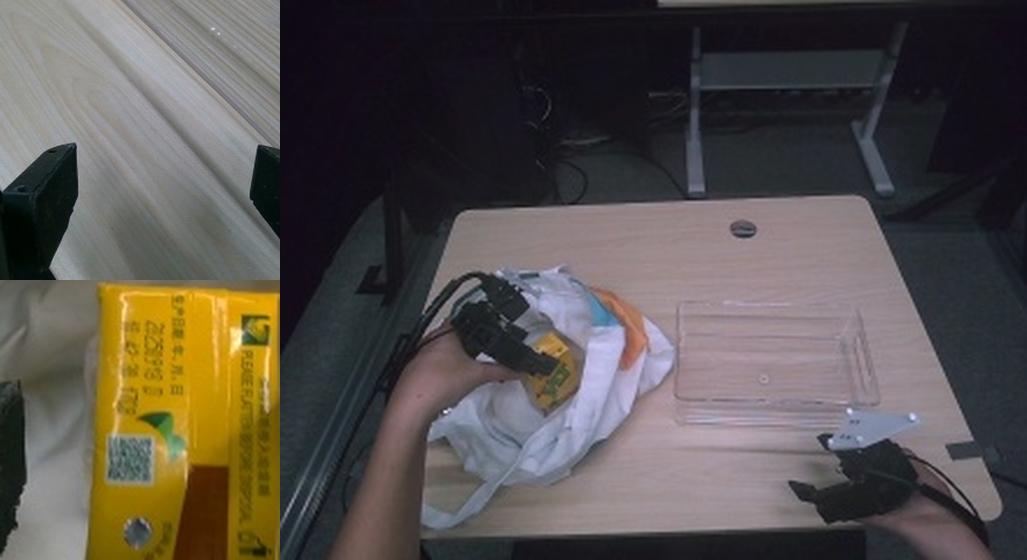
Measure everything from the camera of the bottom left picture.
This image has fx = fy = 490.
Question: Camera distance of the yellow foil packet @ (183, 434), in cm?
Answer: Maybe 10.1 cm.

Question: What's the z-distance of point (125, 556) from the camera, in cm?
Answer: That's 10.0 cm.

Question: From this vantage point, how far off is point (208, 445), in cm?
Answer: About 10.1 cm from the camera.

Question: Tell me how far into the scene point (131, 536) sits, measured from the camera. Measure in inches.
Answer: That's 3.9 in.

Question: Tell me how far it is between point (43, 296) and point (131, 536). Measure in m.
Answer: About 0.119 m apart.

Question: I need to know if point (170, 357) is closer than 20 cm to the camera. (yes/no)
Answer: Yes

